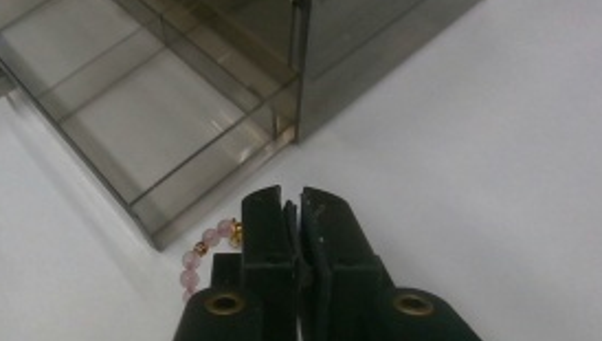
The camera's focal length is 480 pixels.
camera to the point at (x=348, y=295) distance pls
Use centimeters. 6.6 centimeters from the camera.
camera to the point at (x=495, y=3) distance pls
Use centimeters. 25.0 centimeters from the camera.
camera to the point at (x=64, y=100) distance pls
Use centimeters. 20.5 centimeters from the camera.
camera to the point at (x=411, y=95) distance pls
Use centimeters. 21.7 centimeters from the camera.
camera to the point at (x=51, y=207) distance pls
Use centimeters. 17.8 centimeters from the camera.
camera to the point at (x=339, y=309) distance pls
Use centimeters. 6.6 centimeters from the camera.
